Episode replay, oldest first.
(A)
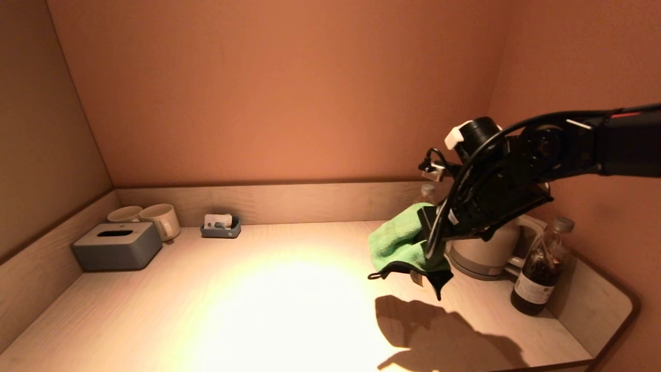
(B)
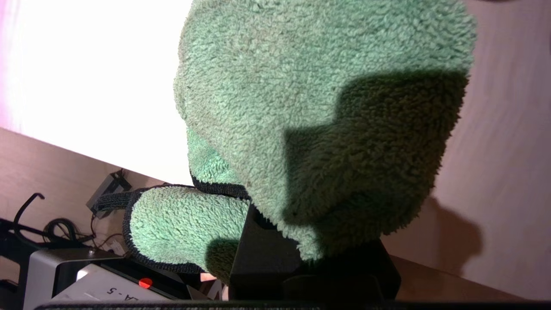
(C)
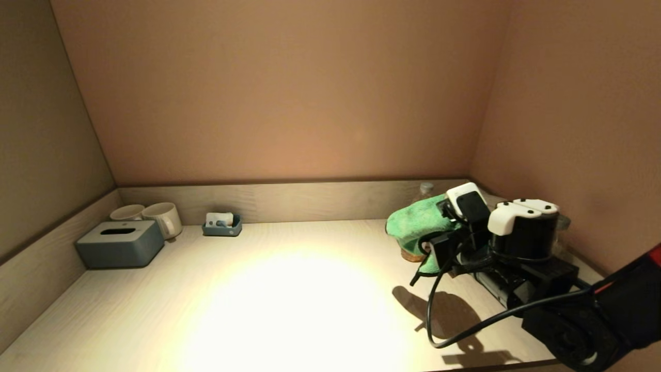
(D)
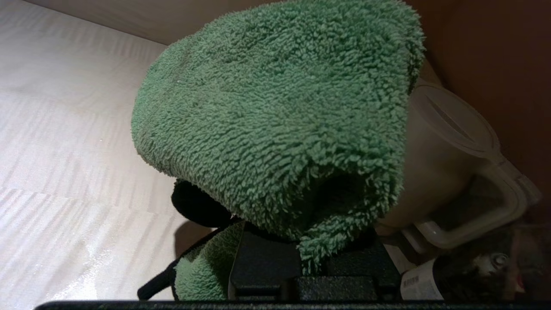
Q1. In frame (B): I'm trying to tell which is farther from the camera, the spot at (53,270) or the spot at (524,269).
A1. spot at (53,270)

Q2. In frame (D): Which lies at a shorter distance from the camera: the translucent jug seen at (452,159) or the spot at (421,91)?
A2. translucent jug seen at (452,159)

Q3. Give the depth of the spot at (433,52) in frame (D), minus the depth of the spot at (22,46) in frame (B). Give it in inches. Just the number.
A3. 3.8

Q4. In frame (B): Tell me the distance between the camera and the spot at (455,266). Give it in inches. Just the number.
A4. 12.3

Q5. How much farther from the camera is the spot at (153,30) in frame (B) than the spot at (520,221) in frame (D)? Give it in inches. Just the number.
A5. 4.0

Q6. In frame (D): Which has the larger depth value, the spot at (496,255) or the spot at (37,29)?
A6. spot at (37,29)

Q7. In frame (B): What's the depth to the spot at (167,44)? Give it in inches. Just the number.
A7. 13.8

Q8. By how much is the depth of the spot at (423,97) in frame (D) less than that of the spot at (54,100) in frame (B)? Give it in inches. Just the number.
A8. 3.3

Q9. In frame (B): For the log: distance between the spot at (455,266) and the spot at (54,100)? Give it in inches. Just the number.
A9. 22.3

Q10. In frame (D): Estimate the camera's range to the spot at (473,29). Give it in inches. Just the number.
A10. 16.5

